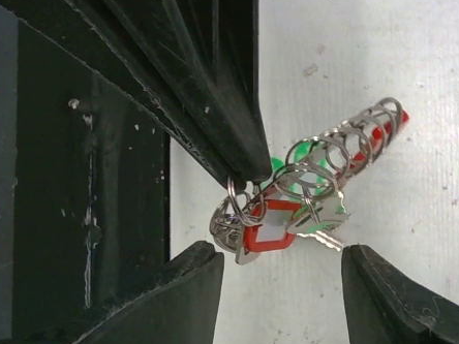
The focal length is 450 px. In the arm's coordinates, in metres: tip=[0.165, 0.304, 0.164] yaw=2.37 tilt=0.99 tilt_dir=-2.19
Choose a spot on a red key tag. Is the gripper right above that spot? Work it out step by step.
Red key tag: pixel (265, 237)
Spot straight below the gripper: (336, 249)
Offset right in the image ≈ -0.009 m
Offset up in the image ≈ 0.006 m
Image right, in the arm's axes = (cos(yaw), sin(yaw)) = (cos(2.37), sin(2.37)) = (-0.717, 0.697)
Image up, in the arm's axes = (-sin(yaw), cos(yaw)) = (-0.697, -0.717)
Move = offset right × image right + offset up × image up = -0.009 × (-0.717, 0.697) + 0.006 × (-0.697, -0.717) = (0.002, -0.011) m
Goal = tip + move = (0.165, 0.304) + (0.002, -0.011) = (0.167, 0.293) m
Distance to move = √(0.002² + (-0.011)²) = 0.011 m
Lined up (within 0.02 m)? 0.011 < 0.02, so yes
